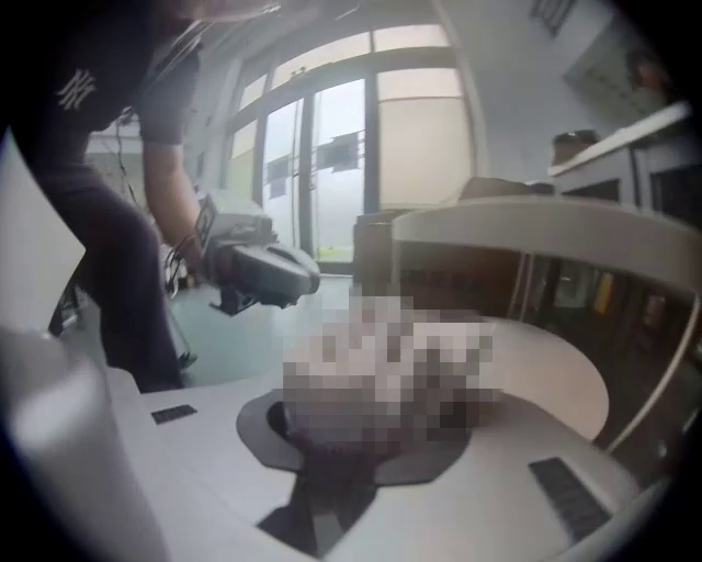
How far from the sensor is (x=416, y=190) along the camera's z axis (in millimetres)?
1433

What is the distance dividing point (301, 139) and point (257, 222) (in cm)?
220.3

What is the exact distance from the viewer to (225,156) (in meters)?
2.014

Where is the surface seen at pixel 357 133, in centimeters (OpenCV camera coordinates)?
(2.6, -158.1, 142.5)

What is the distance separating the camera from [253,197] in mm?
2005

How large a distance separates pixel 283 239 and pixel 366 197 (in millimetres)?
1163

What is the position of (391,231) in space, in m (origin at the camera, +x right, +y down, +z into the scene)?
(0.143, -0.198, 0.627)

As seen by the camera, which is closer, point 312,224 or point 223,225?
point 223,225

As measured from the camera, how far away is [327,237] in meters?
1.854

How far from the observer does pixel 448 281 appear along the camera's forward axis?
608mm

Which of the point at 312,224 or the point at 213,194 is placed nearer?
the point at 213,194

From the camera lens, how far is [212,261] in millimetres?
179

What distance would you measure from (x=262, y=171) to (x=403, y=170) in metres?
1.852

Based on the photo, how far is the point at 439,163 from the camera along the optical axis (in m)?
1.288

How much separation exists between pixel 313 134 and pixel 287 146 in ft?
1.234

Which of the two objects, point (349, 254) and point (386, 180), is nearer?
point (386, 180)

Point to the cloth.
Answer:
(385, 380)

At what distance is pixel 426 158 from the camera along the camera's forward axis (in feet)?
4.315
